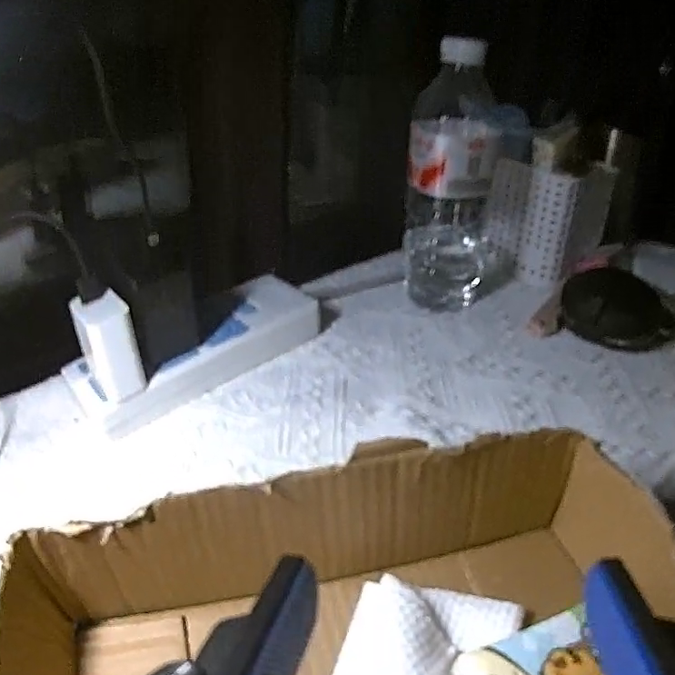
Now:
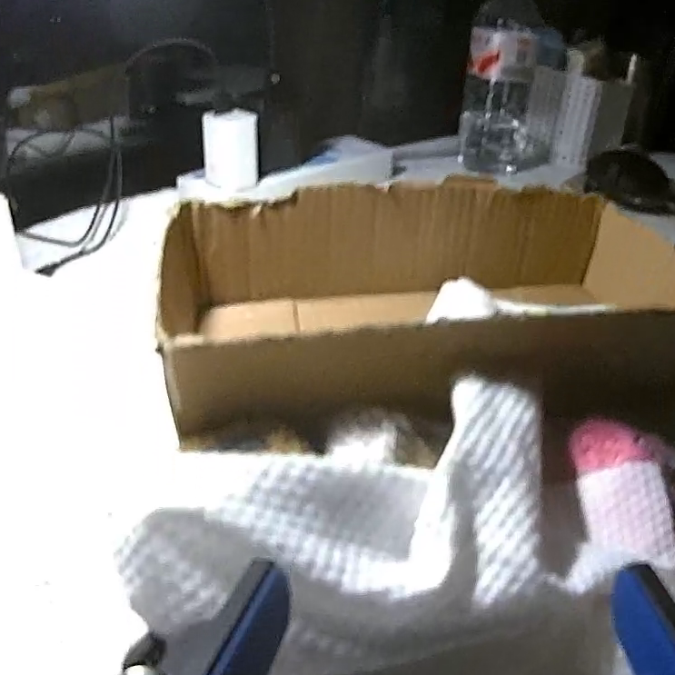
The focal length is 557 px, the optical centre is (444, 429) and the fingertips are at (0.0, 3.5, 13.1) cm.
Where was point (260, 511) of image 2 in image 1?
out of view
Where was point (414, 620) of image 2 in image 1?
out of view
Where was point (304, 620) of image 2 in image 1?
out of view
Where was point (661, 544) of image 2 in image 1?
out of view
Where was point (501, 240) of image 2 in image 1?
[439, 509]
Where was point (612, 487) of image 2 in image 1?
out of view
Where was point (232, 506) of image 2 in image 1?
out of view
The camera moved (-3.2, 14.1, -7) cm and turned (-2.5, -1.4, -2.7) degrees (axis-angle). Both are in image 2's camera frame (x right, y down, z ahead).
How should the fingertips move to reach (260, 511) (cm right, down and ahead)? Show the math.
In image 1: out of view, so can't triangulate
Depth by eye ≈ 13.0 cm
Right of the camera ≈ -4.5 cm
Down from the camera ≈ 2.0 cm
Offset = (right, down, depth) - fingertips = (-4.5, 2.0, 13.0) - (0.0, 3.5, 13.1) = (-4.5, -1.5, -0.1) cm
Would the fingertips close on that exact spot? maybe
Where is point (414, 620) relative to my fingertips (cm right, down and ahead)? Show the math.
In image 1: out of view, so can't triangulate
Depth by eye ≈ 13.6 cm
Right of the camera ≈ -0.8 cm
Down from the camera ≈ 4.9 cm
Offset = (right, down, depth) - fingertips = (-0.8, 4.9, 13.6) - (0.0, 3.5, 13.1) = (-0.8, 1.4, 0.5) cm
Would the fingertips close on that exact spot? maybe
